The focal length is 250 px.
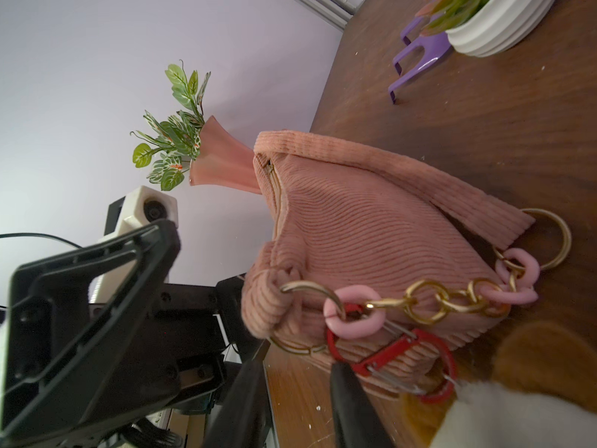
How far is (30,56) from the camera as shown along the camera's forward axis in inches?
20.96

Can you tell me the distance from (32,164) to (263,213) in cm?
56.7

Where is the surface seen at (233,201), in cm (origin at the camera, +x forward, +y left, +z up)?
(72.2, 18.9, 6.2)

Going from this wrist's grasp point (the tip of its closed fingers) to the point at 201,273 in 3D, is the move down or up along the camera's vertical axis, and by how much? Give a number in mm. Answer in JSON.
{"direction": "down", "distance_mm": 86}

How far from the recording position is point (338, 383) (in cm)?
7.8

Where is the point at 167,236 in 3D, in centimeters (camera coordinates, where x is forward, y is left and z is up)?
(9.9, 5.3, -0.5)

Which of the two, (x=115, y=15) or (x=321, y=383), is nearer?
(x=321, y=383)

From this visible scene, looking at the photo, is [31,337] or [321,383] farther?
[321,383]

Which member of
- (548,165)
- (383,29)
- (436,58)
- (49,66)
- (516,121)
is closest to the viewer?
(548,165)

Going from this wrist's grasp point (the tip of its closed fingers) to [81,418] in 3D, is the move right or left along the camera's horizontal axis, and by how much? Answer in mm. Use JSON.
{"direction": "left", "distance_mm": 81}

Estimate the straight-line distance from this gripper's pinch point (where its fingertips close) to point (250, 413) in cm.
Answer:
2.6

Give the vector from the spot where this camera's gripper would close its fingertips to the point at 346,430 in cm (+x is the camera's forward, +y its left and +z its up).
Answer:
(-3.1, -1.5, 0.3)

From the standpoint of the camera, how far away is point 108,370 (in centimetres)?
9.4

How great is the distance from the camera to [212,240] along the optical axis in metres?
0.728

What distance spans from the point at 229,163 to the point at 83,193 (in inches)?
15.24

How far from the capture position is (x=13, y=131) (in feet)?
1.785

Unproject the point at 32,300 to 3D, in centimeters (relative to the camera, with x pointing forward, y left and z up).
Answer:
(10.5, 11.7, -3.1)

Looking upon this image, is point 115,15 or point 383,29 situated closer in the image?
point 383,29

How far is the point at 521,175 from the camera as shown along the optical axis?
165 mm

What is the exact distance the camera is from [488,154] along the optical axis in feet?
0.624

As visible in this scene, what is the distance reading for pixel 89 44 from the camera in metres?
0.560

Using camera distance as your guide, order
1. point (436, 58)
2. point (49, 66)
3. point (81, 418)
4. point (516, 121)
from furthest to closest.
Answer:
point (49, 66)
point (436, 58)
point (516, 121)
point (81, 418)

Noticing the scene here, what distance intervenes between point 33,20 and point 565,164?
35.55 inches

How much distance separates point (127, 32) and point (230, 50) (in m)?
0.239

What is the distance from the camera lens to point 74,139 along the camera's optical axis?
0.581 metres

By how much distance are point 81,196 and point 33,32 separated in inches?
13.27

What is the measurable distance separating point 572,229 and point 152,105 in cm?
75.7
